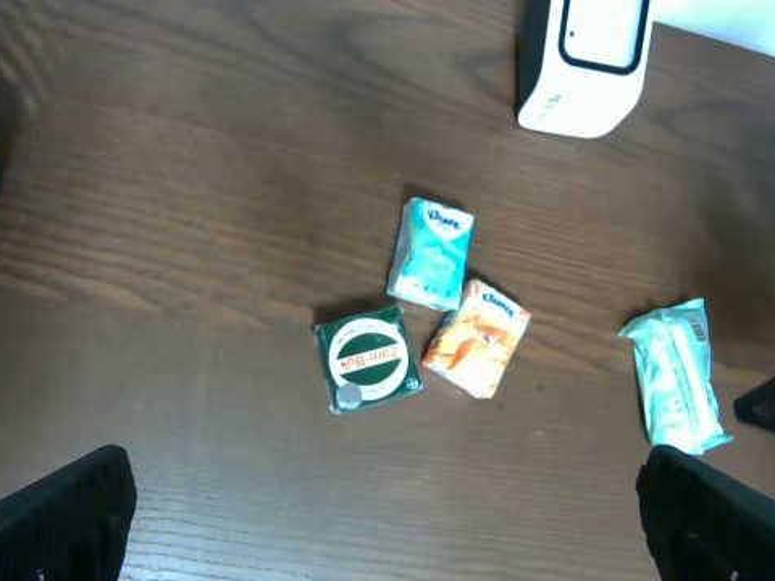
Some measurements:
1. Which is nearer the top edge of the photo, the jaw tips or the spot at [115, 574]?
The jaw tips are nearer the top of the photo than the spot at [115, 574].
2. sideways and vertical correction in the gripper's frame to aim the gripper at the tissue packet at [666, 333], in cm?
Go 22.7 centimetres right and 14.1 centimetres down.
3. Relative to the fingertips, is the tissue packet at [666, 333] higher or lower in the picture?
The tissue packet at [666, 333] is higher in the picture.
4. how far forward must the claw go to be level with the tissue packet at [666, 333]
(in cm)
Around 29.0 centimetres to go.
